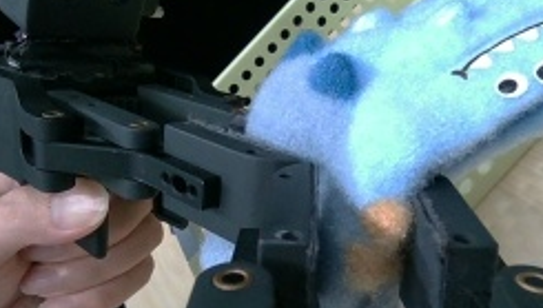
depth from camera for the spot at (x=129, y=85)
A rough figure will do.
Answer:
~18 cm
Need the farther of the spot at (x=473, y=80) and the spot at (x=371, y=5) from the camera.
Answer:
the spot at (x=371, y=5)
What depth would a depth sensor at the camera report for the spot at (x=187, y=273)? A rough figure will do.
Answer:
~41 cm
Kindly provide the distance between the spot at (x=187, y=273) and the spot at (x=371, y=5). A rough figure will do.
Answer:
~28 cm
